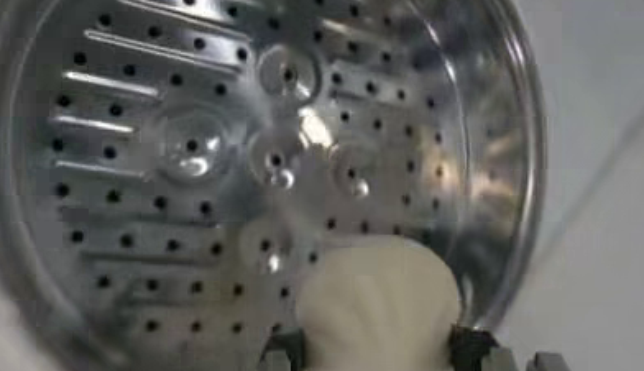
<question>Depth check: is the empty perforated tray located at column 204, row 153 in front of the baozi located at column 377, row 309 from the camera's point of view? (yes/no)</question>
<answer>No.</answer>
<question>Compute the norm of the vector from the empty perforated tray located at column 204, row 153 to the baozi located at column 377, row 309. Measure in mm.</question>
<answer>151 mm.</answer>
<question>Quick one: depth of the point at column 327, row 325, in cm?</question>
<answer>21.7 cm.</answer>
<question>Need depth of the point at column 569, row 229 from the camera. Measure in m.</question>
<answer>0.614 m.</answer>
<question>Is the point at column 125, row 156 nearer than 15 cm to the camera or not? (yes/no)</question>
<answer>No.</answer>
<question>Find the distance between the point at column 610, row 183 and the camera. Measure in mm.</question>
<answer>627 mm.</answer>
